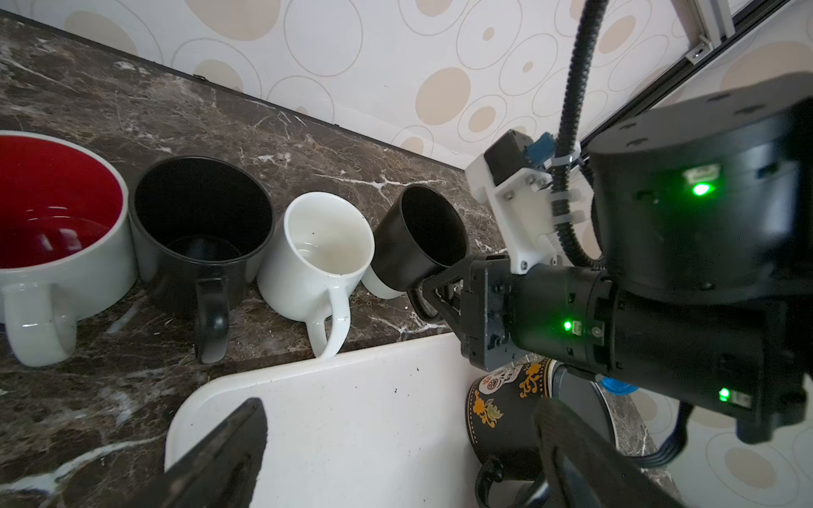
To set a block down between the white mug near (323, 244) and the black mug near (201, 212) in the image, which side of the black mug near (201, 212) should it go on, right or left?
Right.
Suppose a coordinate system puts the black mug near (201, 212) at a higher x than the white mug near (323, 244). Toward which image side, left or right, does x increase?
Left.
